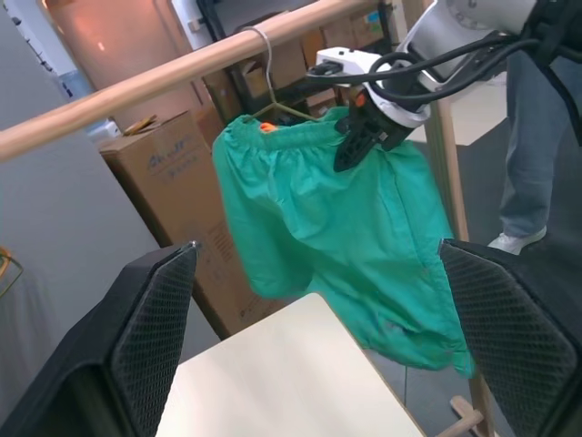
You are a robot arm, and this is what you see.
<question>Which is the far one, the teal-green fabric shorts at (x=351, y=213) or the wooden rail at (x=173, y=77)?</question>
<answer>teal-green fabric shorts</answer>
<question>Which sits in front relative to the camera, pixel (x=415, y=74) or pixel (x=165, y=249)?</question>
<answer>pixel (x=165, y=249)</answer>
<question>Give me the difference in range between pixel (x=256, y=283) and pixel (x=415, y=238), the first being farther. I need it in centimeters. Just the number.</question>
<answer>14.9</answer>
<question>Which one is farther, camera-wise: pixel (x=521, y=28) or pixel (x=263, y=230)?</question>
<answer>pixel (x=263, y=230)</answer>
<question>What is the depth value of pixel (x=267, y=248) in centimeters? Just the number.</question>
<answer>54.5</answer>
